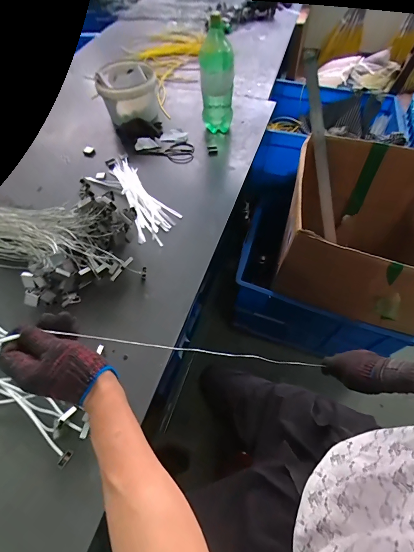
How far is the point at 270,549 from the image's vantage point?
38.9 cm

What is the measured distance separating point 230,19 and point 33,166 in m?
0.94

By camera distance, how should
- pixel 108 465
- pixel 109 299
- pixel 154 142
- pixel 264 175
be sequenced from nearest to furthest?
pixel 108 465
pixel 109 299
pixel 154 142
pixel 264 175

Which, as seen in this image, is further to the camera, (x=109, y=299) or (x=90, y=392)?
(x=109, y=299)

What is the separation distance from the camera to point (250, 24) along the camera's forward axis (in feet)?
3.65

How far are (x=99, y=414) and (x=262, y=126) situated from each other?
0.92 metres

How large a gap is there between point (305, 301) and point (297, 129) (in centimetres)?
67.4

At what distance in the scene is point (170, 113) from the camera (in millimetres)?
1008

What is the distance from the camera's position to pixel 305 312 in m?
1.04

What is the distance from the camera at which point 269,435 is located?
20.43 inches

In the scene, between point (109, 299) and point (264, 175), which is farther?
point (264, 175)

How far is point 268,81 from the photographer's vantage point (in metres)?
1.05

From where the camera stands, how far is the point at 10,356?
0.36m

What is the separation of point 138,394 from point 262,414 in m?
0.25

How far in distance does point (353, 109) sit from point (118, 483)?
1288mm

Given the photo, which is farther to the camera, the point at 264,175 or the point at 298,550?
the point at 264,175

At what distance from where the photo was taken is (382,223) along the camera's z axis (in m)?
1.08

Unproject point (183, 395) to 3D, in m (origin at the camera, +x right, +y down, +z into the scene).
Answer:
(-0.088, 0.448, 1.125)

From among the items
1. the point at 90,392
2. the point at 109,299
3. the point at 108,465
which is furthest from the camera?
the point at 109,299

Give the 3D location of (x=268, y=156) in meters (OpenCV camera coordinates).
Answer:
(0.219, -0.428, 1.074)

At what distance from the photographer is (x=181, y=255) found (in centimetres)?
77.7

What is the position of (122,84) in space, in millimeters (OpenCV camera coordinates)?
(-273, -616, 967)

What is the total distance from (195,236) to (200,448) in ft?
2.55
